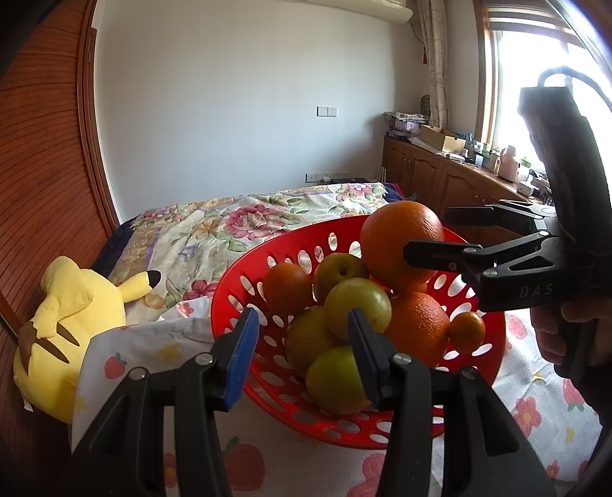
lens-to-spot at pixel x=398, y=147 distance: 69.9 inches
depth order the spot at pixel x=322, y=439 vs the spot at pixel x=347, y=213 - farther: The spot at pixel x=347, y=213
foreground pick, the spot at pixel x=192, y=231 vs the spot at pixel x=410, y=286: The spot at pixel x=410, y=286
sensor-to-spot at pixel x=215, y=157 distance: 66.5 inches
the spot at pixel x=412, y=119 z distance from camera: 62.5 inches
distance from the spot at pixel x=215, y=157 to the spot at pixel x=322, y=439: 77.2 inches
